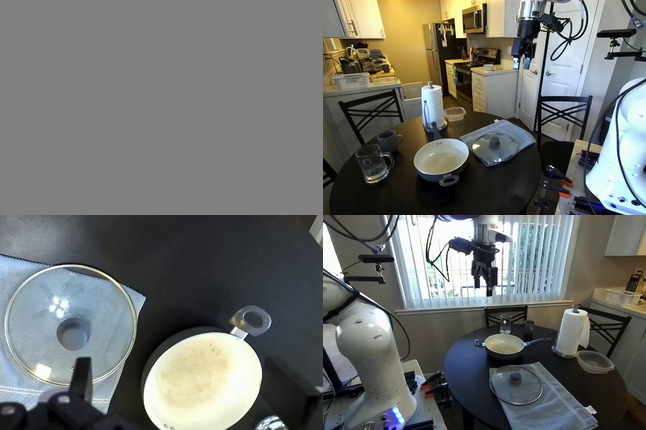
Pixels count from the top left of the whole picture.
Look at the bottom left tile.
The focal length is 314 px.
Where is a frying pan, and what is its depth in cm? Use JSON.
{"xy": [203, 384], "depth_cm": 75.0}
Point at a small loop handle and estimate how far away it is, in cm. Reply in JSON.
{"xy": [252, 320], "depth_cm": 67.3}
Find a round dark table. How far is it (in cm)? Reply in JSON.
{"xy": [208, 249], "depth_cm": 62.9}
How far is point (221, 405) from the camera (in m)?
0.755
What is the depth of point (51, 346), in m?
0.653
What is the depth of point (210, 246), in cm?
62.7
